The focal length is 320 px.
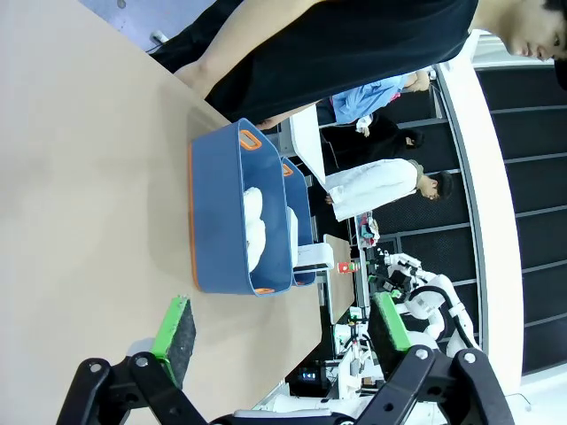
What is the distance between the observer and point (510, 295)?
3740 millimetres

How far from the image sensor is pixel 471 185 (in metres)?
3.943

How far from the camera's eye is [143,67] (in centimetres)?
41.0

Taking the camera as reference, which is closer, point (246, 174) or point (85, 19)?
point (85, 19)

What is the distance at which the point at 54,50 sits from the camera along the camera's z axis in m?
0.255

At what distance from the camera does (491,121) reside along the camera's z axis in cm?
377.8

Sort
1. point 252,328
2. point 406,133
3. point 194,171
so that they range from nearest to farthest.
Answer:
point 194,171, point 252,328, point 406,133

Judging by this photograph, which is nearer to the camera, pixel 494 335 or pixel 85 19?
pixel 85 19

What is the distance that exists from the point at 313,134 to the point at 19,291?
1522mm

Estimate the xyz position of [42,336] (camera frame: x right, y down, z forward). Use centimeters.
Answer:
(-22.1, 10.9, 22.1)

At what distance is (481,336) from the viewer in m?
3.928

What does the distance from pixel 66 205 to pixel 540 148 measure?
518.1 centimetres

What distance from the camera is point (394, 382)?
85 mm

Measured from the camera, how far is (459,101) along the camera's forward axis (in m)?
3.937

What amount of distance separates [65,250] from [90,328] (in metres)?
0.086

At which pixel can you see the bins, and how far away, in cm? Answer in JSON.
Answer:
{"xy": [222, 213], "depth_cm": 45.6}

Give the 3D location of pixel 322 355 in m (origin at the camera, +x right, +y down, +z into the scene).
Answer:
(0.258, 0.898, 1.947)

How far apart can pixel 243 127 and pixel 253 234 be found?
0.602 feet
